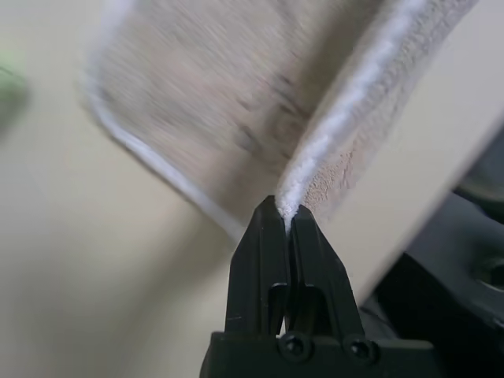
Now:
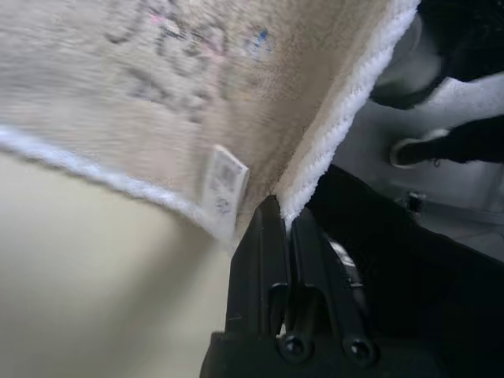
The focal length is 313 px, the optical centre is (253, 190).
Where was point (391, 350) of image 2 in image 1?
on the gripper
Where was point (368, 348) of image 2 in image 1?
on the gripper
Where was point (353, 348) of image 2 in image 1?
on the gripper
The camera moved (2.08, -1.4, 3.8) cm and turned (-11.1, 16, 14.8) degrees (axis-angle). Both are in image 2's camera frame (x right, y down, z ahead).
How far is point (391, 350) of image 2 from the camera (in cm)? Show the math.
Match in image 1: it moves with the camera, so can't triangulate
Estimated depth ≈ 6.2 cm
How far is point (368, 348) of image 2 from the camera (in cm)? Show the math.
Match in image 1: it moves with the camera, so can't triangulate
Estimated depth ≈ 6.2 cm
